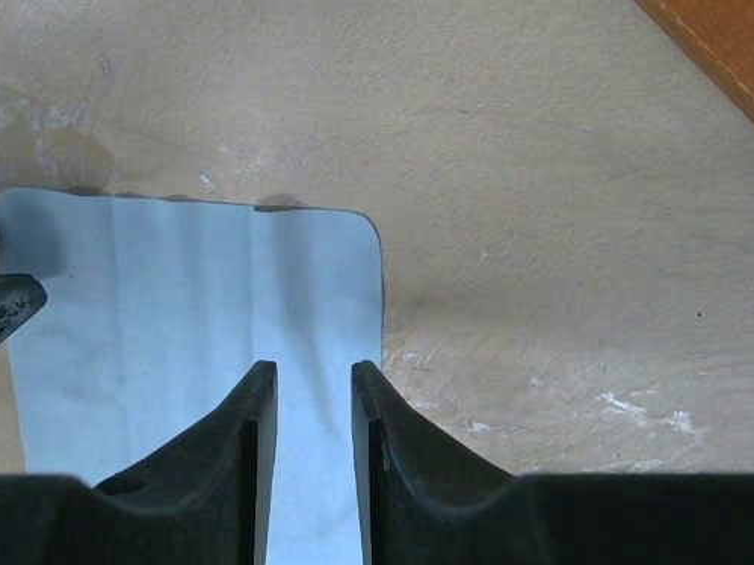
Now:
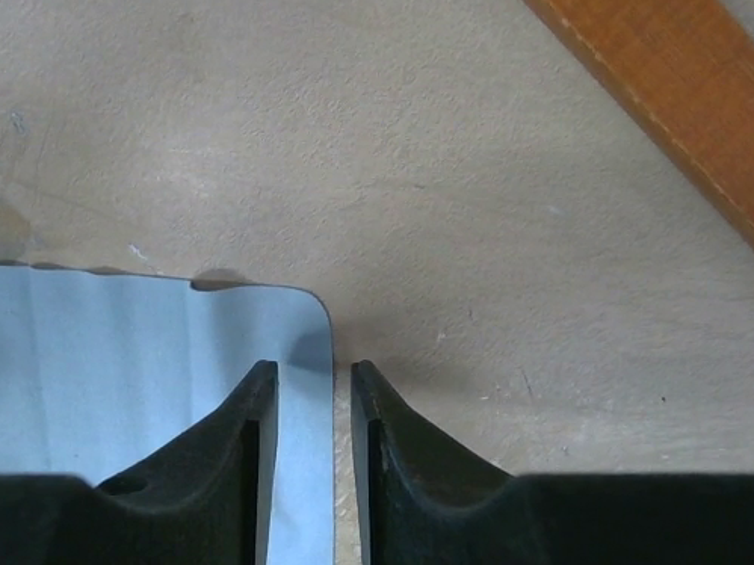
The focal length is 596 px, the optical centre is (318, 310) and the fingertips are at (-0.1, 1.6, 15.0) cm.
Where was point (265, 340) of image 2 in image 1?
[320, 261]
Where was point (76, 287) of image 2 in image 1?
[151, 215]
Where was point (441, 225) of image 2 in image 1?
[484, 148]
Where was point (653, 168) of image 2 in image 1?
[686, 86]
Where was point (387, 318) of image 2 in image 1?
[433, 238]
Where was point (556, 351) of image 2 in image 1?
[594, 268]
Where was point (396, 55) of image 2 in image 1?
out of view
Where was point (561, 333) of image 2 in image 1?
[598, 249]
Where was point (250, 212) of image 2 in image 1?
[308, 140]
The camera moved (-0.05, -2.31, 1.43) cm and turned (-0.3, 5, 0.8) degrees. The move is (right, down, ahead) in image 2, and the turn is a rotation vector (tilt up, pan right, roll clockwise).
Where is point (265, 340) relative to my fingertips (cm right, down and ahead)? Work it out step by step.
Same point in image 1: (320, 261)
Lens distortion: small
With the camera's turn undone = (320, 261) rotated by (0.3, -5, -0.8) degrees = (267, 258)
Parallax in y = 258 − 340 = -82 px
Pixels from centre = 258 − 310 = -52 px
Depth = (focal length × move down − pixels from centre × move ahead) / parallax = (596 × (-2.31) − (-52) × 1.43) / (-82) = (-1376.76 − (-74.36)) / (-82) = -1302.4 / (-82) = 15.9 cm
Right of the camera = (x − centre x) × depth / focal length = (265 − 318) × 15.9 / 596 = -1.4 cm
Down from the camera = (y − centre y) × depth / focal length = (340 − 310) × 15.9 / 596 = 0.8 cm
From the fingertips = (right, down, depth) − fingertips = (-1.4, 0.8, 15.9) − (-0.1, 1.6, 15.0) = (-1.3, -0.8, 0.9) cm
Between the fingers? maybe
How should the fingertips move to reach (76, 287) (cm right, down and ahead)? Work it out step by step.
Same point in image 1: (151, 215)
Lens distortion: small
With the camera's turn undone = (151, 215) rotated by (0.3, -5, -0.8) degrees = (92, 212)
Parallax in y = 212 − 287 = -75 px
Pixels from centre = 212 − 310 = -98 px
Depth = (focal length × move down − pixels from centre × move ahead) / parallax = (596 × (-2.31) − (-98) × 1.43) / (-75) = (-1376.76 − (-140.14)) / (-75) = -1236.62 / (-75) = 16.5 cm
Right of the camera = (x − centre x) × depth / focal length = (76 − 318) × 16.5 / 596 = -6.7 cm
Down from the camera = (y − centre y) × depth / focal length = (287 − 310) × 16.5 / 596 = -0.6 cm
From the fingertips = (right, down, depth) − fingertips = (-6.7, -0.6, 16.5) − (-0.1, 1.6, 15.0) = (-6.6, -2.2, 1.5) cm
Between the fingers? no
